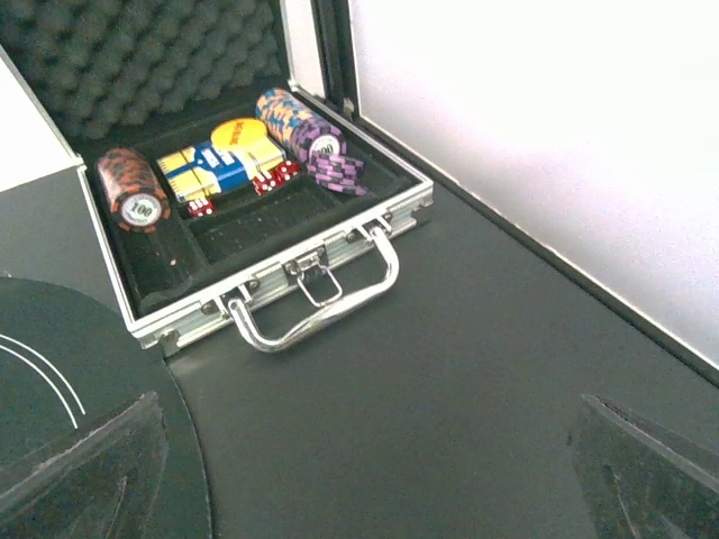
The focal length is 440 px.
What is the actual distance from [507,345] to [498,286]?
4.2 centimetres

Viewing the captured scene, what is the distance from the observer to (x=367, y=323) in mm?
258

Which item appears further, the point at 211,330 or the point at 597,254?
the point at 597,254

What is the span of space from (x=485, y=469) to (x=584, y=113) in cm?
21.3

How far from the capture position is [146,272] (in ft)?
0.94

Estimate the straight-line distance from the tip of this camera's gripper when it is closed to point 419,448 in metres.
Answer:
0.12

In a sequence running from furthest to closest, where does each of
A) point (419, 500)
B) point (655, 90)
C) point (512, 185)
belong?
point (512, 185)
point (655, 90)
point (419, 500)

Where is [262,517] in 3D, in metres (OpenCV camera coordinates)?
(-0.041, 0.108, 0.191)

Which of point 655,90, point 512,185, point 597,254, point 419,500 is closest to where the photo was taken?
point 419,500

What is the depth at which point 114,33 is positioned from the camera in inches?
12.70

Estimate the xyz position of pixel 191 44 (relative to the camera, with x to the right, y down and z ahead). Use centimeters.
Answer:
(-13.3, -18.5, 35.5)

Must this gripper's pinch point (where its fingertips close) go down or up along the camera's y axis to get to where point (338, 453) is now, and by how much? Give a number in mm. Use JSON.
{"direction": "down", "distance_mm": 53}

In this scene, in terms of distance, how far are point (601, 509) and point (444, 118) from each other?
1.155 feet

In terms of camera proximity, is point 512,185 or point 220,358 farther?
point 512,185

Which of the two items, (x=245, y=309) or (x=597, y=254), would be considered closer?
(x=245, y=309)

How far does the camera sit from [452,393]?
0.22 meters

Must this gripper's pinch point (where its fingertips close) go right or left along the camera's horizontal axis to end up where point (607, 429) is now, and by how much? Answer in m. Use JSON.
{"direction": "right", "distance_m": 0.044}

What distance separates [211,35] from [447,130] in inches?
8.47

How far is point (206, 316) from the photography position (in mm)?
249

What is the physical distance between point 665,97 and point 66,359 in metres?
0.36

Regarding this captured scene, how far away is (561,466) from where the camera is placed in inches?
7.57

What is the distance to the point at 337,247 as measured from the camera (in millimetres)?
273

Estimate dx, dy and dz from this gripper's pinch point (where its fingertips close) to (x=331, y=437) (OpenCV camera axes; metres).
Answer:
(-0.014, 0.047, 0.117)

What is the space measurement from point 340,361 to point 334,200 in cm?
11.9

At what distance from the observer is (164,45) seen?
0.35m

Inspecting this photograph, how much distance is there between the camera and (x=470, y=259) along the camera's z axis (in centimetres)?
28.5

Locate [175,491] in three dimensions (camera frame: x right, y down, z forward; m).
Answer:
(-0.082, 0.101, 0.199)
